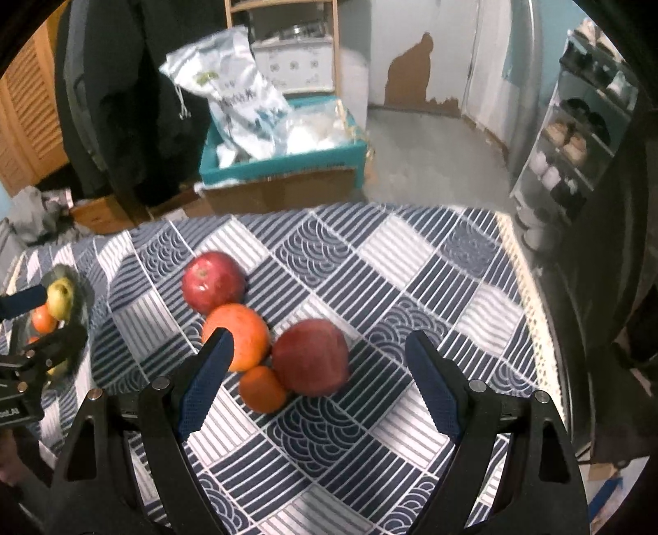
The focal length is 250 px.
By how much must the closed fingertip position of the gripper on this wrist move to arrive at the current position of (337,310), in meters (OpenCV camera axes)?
(0.020, 0.013, 0.149)

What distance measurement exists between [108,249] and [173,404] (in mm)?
389

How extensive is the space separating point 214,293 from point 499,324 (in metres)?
0.32

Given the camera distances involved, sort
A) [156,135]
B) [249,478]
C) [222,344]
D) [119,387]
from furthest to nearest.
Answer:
[156,135] > [119,387] > [249,478] > [222,344]

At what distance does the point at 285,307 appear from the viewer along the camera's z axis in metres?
0.28

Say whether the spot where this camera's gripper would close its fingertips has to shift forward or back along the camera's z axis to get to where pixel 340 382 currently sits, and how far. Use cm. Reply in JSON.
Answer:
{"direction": "forward", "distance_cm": 6.1}

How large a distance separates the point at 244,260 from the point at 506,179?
1.33m

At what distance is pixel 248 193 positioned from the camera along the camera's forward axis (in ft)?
1.67

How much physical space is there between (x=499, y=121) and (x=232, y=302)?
173.0 cm

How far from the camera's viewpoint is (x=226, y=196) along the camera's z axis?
50.7 centimetres

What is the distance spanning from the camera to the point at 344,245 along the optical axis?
0.31 metres

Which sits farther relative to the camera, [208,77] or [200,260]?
[208,77]

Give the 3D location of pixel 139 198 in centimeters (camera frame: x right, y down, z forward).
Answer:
(-69.8, -26.6, 78.9)

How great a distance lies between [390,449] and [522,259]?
0.29 metres

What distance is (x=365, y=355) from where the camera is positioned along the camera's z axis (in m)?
0.25

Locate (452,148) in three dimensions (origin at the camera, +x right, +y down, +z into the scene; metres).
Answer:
(0.723, -0.630, 1.121)

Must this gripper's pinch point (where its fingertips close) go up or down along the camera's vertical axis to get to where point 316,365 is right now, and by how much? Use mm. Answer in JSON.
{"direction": "down", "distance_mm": 40}

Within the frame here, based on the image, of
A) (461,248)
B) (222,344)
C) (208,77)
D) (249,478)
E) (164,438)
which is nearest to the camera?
(164,438)

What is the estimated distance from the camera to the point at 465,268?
0.28m

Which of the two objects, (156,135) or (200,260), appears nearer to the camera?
(200,260)

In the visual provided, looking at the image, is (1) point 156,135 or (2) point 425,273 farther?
(1) point 156,135

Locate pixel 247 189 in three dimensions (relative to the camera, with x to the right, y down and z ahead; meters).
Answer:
(-0.147, -0.160, 0.500)

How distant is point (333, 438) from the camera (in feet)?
0.67

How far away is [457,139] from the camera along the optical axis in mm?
1181

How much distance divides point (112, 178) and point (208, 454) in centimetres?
66.7

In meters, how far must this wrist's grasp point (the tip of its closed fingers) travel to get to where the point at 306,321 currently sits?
0.09

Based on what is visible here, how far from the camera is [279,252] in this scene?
0.31 metres
